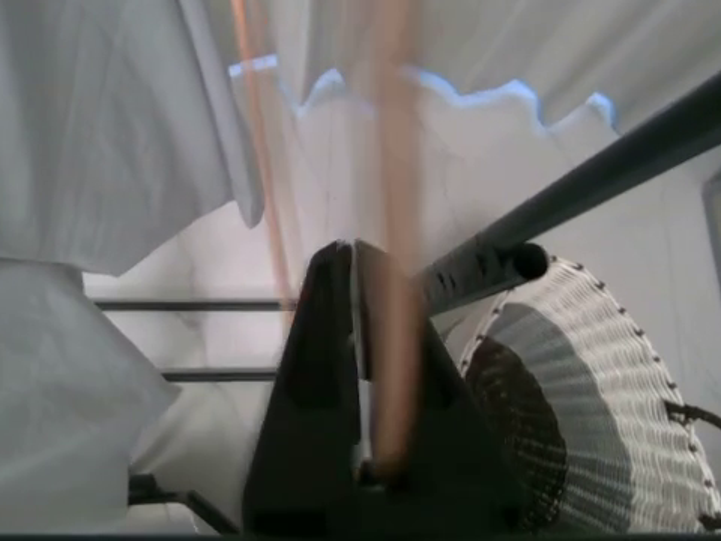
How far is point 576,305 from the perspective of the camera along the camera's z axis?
2.415ft

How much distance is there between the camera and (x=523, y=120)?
125.5 cm

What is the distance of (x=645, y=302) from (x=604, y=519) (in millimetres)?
601

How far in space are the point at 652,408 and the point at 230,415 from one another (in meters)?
0.713

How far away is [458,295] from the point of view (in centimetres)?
40.3

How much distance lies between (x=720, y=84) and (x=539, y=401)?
2.831 ft

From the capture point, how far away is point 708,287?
1254 mm

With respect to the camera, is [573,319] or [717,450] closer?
[573,319]

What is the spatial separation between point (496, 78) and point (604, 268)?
1.709ft

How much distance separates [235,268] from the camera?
3.352ft

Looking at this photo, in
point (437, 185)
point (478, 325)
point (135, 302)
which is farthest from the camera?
point (437, 185)

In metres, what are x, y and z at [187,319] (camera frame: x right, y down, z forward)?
(-0.363, 0.101, 0.980)

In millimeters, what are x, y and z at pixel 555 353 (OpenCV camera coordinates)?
(322, 139, 848)

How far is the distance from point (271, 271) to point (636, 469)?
2.371ft

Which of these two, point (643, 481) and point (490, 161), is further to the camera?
point (490, 161)

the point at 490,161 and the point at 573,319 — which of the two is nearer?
the point at 573,319

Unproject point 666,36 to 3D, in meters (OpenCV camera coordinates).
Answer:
(0.590, -0.454, 0.996)

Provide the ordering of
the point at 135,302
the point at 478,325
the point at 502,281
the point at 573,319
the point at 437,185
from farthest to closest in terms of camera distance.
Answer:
1. the point at 437,185
2. the point at 135,302
3. the point at 573,319
4. the point at 478,325
5. the point at 502,281

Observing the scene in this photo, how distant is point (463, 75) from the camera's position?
1170mm

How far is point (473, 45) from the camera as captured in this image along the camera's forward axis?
1064mm

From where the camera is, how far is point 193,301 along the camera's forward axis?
0.987 m

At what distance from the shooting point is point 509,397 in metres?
0.982

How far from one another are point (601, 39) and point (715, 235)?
24.01 inches
